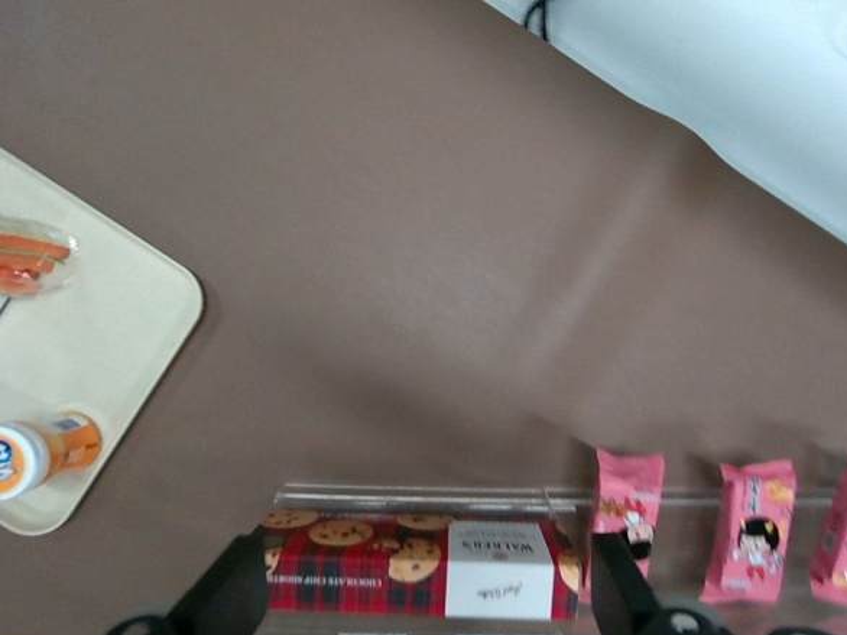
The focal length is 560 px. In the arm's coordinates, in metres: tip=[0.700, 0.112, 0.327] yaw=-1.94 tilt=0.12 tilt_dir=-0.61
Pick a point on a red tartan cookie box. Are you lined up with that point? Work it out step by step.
Red tartan cookie box: pixel (418, 567)
Spot straight below the gripper: (450, 404)
Error right in the picture ≈ -0.022 m
Error up in the picture ≈ -0.098 m
Picture right, in the arm's axes = (cos(yaw), sin(yaw)) = (cos(-1.94), sin(-1.94)) = (-0.361, -0.933)
Picture up, in the arm's axes = (-sin(yaw), cos(yaw)) = (0.933, -0.361)
Move = error right * picture right + error up * picture up = -0.022 * (-0.361, -0.933) + (-0.098) * (0.933, -0.361) = (-0.083, 0.056) m
Target = tip + move = (0.700, 0.112) + (-0.083, 0.056) = (0.617, 0.168) m
Length of the move = sqrt((-0.083)^2 + 0.056^2) = 0.100 m
Lined up (within 0.02 m)? 0.100 >= 0.02, so no
